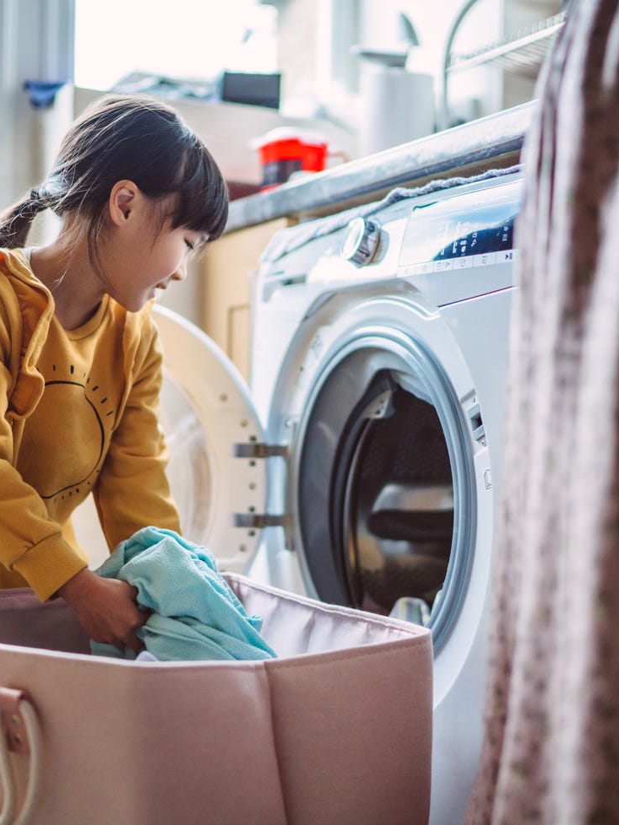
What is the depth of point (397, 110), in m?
1.77
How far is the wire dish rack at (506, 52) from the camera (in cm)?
158.4
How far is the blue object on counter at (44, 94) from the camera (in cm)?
185.4
